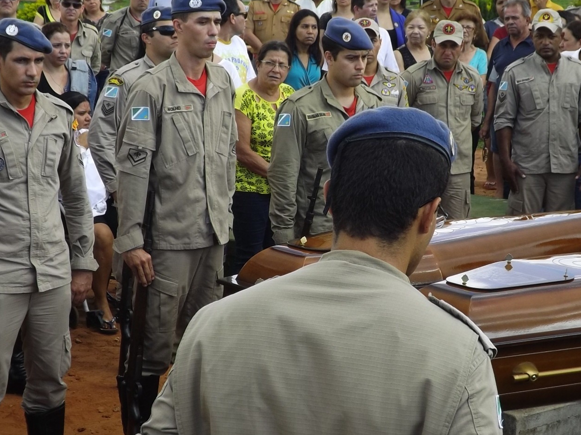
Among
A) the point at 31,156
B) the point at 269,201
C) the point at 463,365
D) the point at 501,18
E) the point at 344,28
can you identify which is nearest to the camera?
the point at 463,365

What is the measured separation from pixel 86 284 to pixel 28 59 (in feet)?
3.20

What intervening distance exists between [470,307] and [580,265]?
0.68 metres

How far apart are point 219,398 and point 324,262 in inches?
11.0

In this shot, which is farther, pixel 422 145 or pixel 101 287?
pixel 101 287

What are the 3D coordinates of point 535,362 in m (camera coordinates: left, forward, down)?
(-0.87, 3.21, 0.52)

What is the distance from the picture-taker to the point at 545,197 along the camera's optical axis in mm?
6333

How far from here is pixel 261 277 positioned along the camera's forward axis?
3.91 meters

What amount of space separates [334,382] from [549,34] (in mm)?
5225

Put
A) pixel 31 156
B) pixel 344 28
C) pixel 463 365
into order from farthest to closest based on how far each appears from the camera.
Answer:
pixel 344 28 > pixel 31 156 > pixel 463 365

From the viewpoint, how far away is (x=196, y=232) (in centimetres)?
403

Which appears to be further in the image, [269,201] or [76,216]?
[269,201]

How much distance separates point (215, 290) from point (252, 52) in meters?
4.76

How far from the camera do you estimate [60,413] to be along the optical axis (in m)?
3.83

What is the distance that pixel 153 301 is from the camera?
159 inches

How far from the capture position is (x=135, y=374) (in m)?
3.93

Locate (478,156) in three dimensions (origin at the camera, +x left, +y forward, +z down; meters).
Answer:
(-2.55, 12.33, -0.83)

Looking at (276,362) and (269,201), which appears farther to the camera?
(269,201)

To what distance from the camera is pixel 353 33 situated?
4570 millimetres

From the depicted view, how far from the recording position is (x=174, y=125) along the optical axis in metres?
3.96

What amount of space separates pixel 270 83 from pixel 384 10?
12.2ft

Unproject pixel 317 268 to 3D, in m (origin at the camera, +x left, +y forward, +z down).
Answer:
(-0.05, 1.51, 0.08)

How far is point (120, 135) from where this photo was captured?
395 cm
